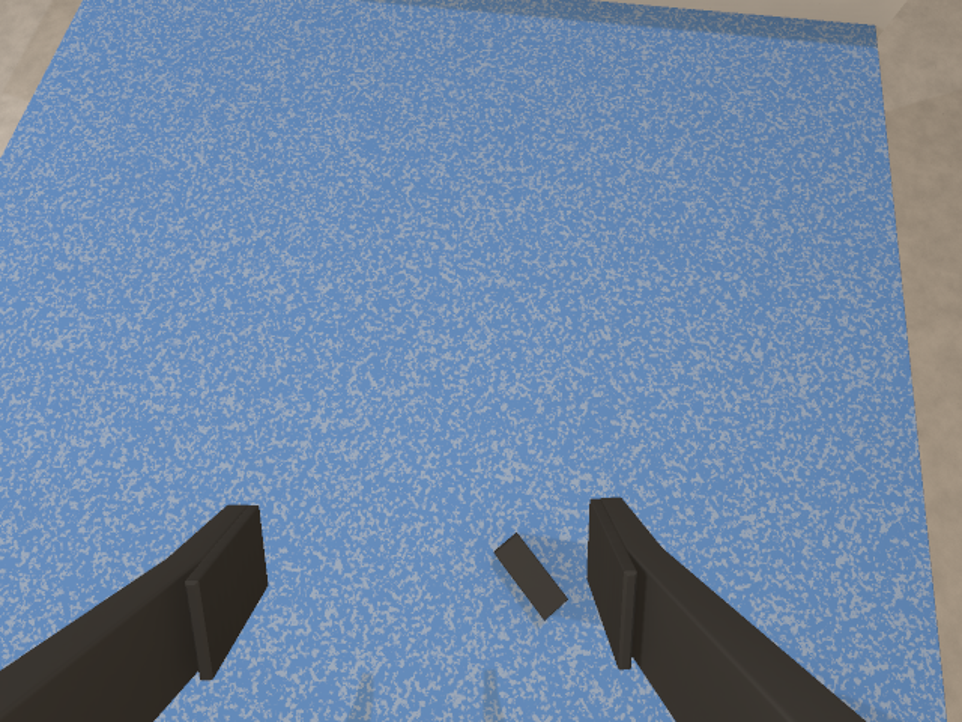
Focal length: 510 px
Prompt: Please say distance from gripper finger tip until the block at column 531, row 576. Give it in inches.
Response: around 10.9 inches

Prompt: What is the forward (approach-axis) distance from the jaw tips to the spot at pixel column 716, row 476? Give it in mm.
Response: around 275 millimeters

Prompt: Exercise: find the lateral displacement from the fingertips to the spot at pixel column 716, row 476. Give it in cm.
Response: right by 20.4 centimeters

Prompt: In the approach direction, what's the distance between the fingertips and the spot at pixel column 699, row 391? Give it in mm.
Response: around 310 millimeters

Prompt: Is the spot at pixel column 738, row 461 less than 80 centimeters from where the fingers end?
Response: yes

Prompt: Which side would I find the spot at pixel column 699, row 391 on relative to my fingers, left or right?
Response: right

